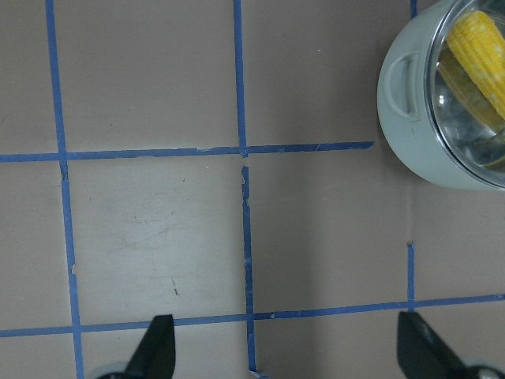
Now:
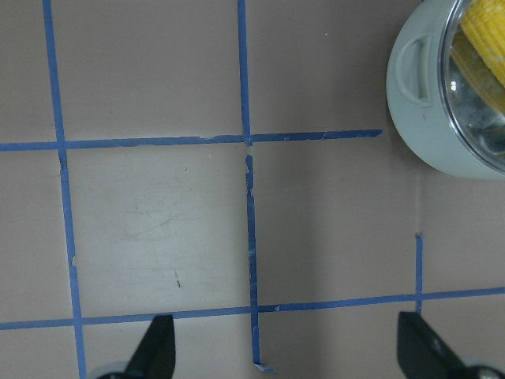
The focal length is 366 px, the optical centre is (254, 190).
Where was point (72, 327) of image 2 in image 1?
[71, 334]
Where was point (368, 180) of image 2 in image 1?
[361, 190]
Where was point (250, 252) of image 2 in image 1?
[246, 260]
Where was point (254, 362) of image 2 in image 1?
[250, 369]
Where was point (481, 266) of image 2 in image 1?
[471, 274]
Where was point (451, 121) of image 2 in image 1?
[438, 134]
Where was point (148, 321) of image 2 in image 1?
[147, 327]
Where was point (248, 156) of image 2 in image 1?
[244, 167]
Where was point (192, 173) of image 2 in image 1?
[189, 183]
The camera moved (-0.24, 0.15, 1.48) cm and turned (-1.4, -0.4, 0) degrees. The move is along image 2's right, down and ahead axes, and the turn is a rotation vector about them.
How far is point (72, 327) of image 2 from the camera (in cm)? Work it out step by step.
In image 1: (71, 334)
Lens distortion: small
Without the rotation = (71, 334) rotated by (1.4, 0.4, 0) degrees = (76, 323)
Parallax in x = 76 - 72 = 4 px, too small to triangulate
Depth: about 49.7 cm
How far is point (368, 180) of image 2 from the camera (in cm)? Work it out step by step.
In image 1: (361, 190)
Lens distortion: small
Without the rotation = (361, 190) rotated by (1.4, 0.4, 0) degrees = (364, 181)
Parallax in x = 364 - 368 = -4 px, too small to triangulate
Depth: about 50.6 cm
